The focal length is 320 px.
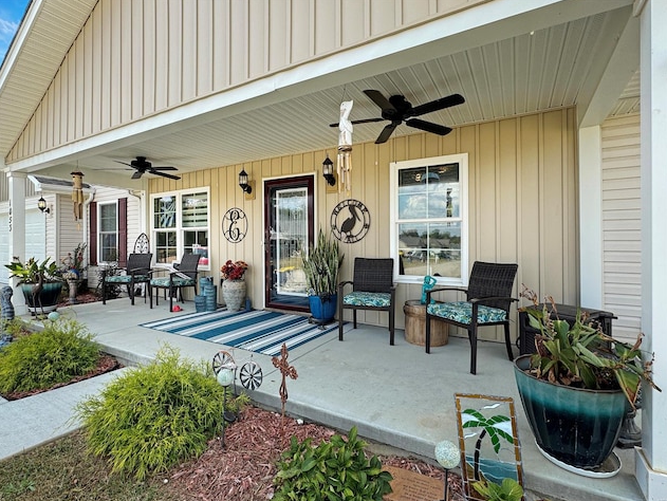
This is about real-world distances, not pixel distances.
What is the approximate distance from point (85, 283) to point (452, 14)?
9.48 metres

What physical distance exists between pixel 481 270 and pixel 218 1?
352 cm

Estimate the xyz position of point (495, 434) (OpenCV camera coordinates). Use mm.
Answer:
(785, 895, 1572)

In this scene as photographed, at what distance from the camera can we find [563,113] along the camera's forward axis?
336cm

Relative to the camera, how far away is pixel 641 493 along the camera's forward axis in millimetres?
1427

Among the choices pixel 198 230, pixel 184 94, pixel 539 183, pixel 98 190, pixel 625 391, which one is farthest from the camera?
pixel 98 190

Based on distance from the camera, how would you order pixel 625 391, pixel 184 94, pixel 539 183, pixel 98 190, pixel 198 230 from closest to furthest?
pixel 625 391 < pixel 184 94 < pixel 539 183 < pixel 198 230 < pixel 98 190

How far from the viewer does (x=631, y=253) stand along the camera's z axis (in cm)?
305

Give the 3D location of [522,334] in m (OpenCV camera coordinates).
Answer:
(1.68, 0.75, 2.87)

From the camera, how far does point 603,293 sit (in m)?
3.17

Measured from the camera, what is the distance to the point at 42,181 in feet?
23.6

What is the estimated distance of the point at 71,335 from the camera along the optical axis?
330 cm

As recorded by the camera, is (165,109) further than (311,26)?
Yes

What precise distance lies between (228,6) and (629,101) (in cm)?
353

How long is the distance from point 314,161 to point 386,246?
174 cm

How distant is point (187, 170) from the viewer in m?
6.27

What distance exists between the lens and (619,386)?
1.45 m

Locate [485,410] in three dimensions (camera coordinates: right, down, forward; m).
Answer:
(0.86, 0.91, 1.84)

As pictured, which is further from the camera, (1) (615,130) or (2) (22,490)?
(1) (615,130)

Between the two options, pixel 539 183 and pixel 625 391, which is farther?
pixel 539 183

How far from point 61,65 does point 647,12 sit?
611 centimetres

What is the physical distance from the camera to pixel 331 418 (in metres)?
2.09

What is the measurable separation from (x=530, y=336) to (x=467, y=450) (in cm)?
152
